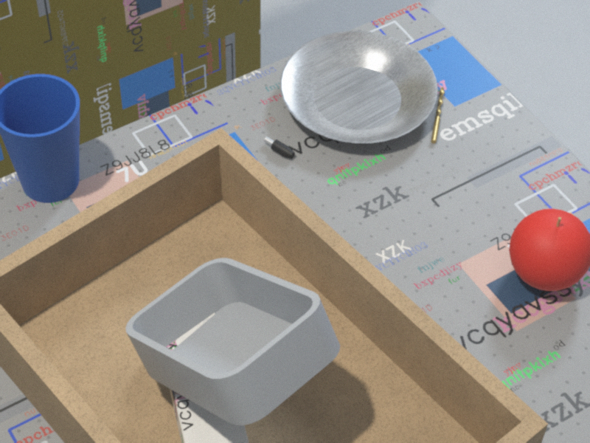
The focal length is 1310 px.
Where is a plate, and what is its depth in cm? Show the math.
Location: (358, 86)
Endpoints: (280, 87), (436, 87)
Size in pixels = 436 - 280 = 156 px
Physical size ≈ 14.8 cm
Depth = focal length × physical size / size in pixels = 1310 × 14.8 / 156 = 124.3 cm
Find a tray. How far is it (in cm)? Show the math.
Location: (234, 339)
Endpoints: (169, 388), (303, 288)
Size in pixels = √((303 - 169)² + (388 - 288)²) = 167 px
Physical size ≈ 12.7 cm
Depth = focal length × physical size / size in pixels = 1310 × 12.7 / 167 = 99.6 cm
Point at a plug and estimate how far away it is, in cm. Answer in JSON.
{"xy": [280, 148], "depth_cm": 120.5}
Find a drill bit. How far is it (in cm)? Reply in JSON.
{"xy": [437, 117], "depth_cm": 124.0}
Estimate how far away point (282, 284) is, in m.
0.972
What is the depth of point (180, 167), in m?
1.101
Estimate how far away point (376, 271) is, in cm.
103.7
